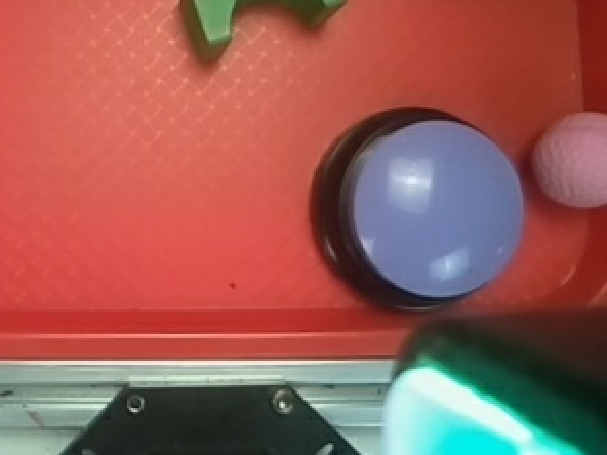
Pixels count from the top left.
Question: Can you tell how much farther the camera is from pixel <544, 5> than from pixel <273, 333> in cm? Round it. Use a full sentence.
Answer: With pixel <273, 333> set to zero depth, pixel <544, 5> sits at 5 cm.

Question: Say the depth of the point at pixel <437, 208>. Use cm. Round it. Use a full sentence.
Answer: The camera sees the point at pixel <437, 208> at a depth of 28 cm.

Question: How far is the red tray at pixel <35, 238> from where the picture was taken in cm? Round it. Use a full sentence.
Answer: From where the picture was taken, the red tray at pixel <35, 238> is about 28 cm away.

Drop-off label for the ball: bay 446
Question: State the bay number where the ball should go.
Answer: Bay 446

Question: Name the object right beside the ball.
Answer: A round, blue-purple domed button with a black base.

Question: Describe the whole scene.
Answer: A red tray with a textured floor holds a domed blue-purple button on a black base, a pink dimpled ball and part of a green object. Below the tray are a metal rail and a black plate with screws. A blurry dark object with a bright teal glow fills the lower right corner.

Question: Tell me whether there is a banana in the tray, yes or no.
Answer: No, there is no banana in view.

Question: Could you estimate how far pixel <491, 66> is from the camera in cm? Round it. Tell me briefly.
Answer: The z-distance from the camera to pixel <491, 66> is 33 cm.

